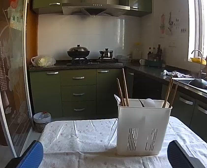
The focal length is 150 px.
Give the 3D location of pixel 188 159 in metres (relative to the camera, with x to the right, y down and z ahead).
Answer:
(0.054, 0.046, 0.076)

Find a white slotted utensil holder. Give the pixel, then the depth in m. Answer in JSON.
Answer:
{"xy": [143, 127], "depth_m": 0.379}

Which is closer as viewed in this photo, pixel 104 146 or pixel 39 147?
pixel 39 147

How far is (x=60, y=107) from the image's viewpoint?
2007mm

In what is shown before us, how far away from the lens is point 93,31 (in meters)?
2.40

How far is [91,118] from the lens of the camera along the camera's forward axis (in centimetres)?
215.4

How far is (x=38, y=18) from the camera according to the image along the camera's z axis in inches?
84.78

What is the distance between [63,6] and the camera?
180.1cm

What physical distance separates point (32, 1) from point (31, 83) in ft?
4.00

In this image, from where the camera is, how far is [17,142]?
125.4 centimetres

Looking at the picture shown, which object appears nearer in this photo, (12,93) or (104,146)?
(104,146)

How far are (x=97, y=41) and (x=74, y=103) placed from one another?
1091 millimetres

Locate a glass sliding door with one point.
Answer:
[10,67]

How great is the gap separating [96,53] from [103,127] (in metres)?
2.03

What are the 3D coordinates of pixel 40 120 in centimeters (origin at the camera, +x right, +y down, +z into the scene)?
(-79.2, 43.9, 174.0)

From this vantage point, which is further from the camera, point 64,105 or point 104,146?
point 64,105

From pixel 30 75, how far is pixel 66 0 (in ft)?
4.38

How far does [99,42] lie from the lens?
2.46 metres

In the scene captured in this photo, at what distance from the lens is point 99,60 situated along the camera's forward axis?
2.23 m
